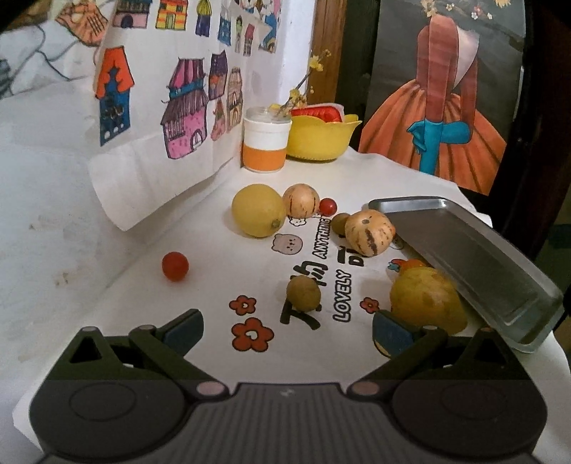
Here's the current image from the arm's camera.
Q1. Keeping the red cherry tomato @ (175, 263) where it is, which way must the small brown nut-like fruit @ (304, 293) be moved to reach it, right or left? Answer in JSON.
A1. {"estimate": "left"}

Q2. Is the small brown nut-like fruit @ (304, 293) too wide for fingers limited to a 1 centimeter opening? Answer in JSON.
A2. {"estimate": true}

